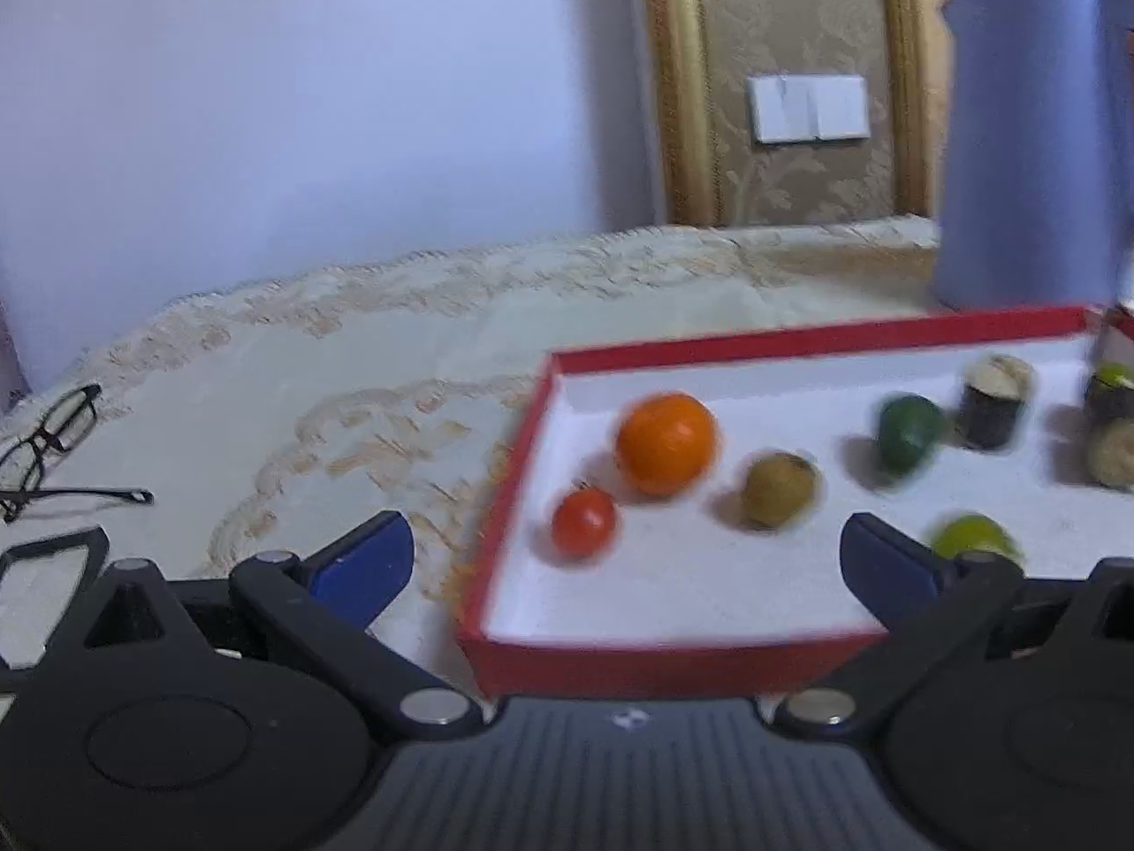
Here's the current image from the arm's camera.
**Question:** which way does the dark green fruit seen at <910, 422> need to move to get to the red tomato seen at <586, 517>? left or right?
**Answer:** left

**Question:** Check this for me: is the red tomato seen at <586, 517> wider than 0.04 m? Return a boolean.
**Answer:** false

